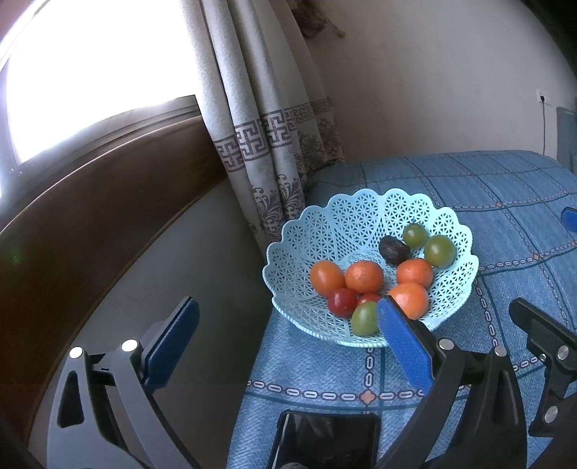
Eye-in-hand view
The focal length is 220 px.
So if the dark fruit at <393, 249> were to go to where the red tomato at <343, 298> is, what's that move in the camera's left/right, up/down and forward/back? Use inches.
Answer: left by 2.5 / down by 1.7 / back by 0.9
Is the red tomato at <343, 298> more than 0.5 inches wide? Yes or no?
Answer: yes
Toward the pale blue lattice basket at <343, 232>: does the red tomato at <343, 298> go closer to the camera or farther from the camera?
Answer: farther
